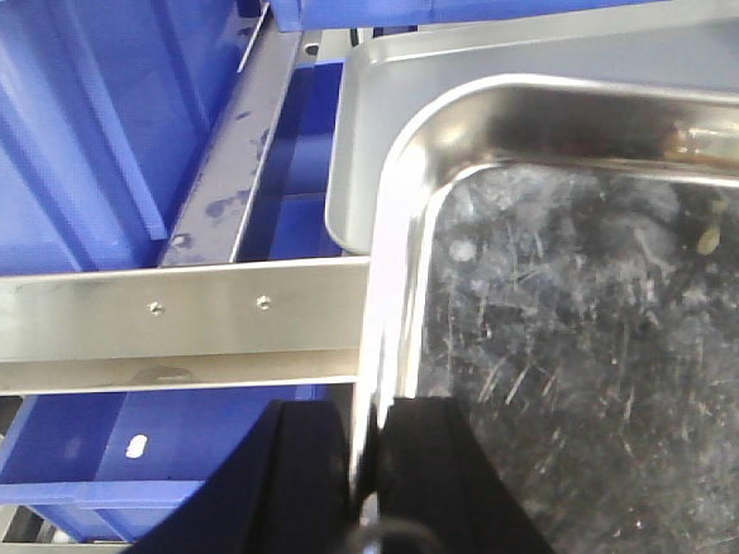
Input: Point to the held tray, then give the depth in centimeters.
Output: <596, 361>, 16.5cm
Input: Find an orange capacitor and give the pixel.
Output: I can't spot any orange capacitor.
Input: How far back from the lens is point <590, 182>?
Output: 16.4cm
